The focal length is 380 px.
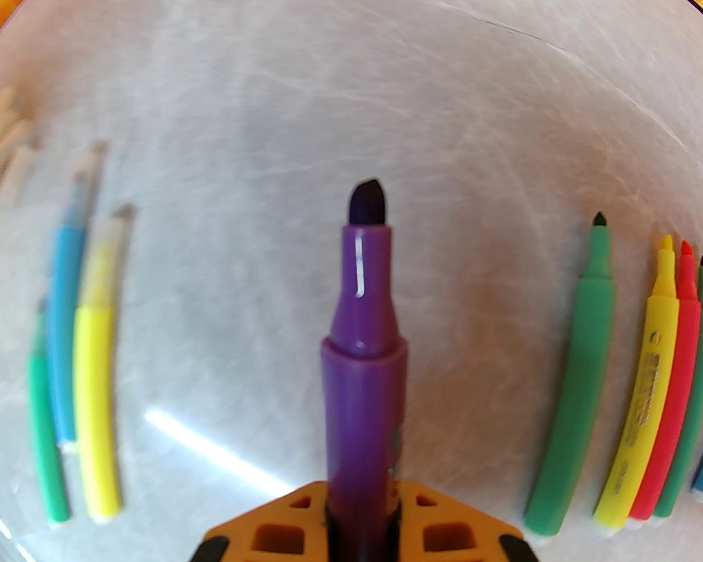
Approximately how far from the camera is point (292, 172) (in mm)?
128

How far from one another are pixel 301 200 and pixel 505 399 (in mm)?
98

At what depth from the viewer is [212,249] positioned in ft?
0.419

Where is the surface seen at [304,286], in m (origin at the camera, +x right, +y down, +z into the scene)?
(-0.015, 0.002, 0.124)

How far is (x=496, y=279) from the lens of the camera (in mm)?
120

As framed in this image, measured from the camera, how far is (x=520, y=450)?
0.113 m

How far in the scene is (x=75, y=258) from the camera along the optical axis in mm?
125

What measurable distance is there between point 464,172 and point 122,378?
15.2 centimetres

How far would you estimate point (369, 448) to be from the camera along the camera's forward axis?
6.4cm

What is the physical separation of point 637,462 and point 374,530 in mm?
107

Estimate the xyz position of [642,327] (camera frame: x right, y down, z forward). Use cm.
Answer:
(11.6, 1.7, 11.4)

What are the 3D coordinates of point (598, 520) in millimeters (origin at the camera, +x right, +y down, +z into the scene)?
(98, 93, 98)

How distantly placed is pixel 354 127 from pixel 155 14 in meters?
0.152

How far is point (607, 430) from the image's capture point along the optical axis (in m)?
0.111

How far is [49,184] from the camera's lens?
139 millimetres

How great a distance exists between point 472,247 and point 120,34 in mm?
225

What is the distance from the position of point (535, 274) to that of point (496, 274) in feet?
0.049

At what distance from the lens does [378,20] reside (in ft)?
0.440
